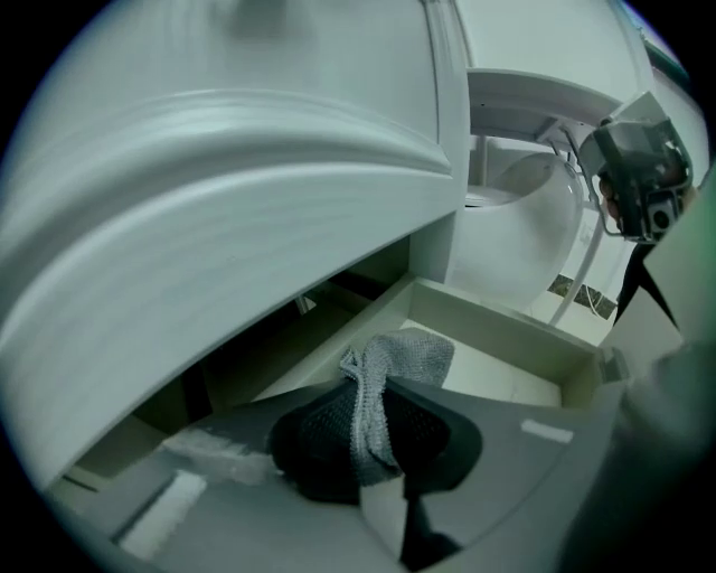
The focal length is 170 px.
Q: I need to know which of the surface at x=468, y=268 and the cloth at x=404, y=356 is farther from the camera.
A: The surface at x=468, y=268
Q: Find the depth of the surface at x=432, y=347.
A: 0.121 m
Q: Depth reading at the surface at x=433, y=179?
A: 0.080 m
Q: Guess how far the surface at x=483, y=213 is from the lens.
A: 0.365 m
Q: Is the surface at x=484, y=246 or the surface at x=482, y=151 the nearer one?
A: The surface at x=484, y=246
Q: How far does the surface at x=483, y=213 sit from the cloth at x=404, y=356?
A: 0.454 m
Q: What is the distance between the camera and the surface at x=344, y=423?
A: 0.079 m
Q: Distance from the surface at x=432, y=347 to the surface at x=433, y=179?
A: 0.115 m
